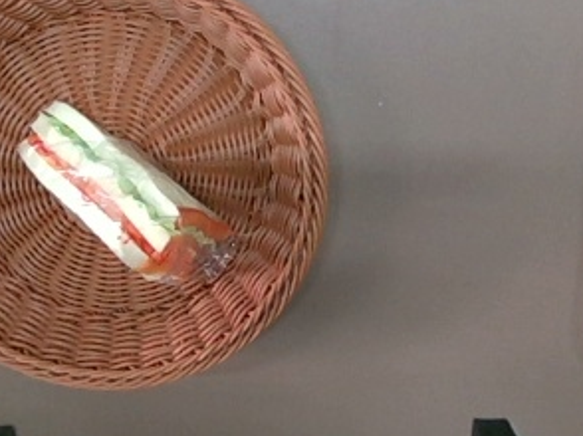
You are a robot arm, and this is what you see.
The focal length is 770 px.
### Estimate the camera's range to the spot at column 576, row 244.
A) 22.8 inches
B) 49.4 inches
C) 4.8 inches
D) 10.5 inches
A

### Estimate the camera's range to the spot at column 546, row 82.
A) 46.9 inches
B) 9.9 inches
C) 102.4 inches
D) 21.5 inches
D

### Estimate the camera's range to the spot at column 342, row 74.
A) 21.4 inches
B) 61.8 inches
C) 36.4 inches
A

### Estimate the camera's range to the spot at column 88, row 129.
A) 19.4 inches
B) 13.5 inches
A

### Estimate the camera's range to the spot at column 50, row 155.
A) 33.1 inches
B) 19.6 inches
B

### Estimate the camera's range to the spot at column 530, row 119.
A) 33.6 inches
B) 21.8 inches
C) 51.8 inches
B

